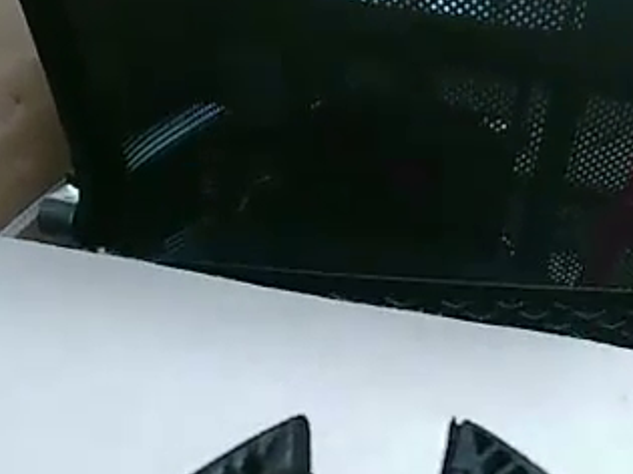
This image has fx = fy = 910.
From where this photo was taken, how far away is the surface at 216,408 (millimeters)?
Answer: 335
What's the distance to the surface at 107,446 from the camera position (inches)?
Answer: 12.4
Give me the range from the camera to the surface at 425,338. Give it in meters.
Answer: 0.379
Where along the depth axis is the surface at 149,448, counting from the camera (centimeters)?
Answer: 31.7
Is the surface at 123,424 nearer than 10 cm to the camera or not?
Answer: No
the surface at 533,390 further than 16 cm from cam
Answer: Yes
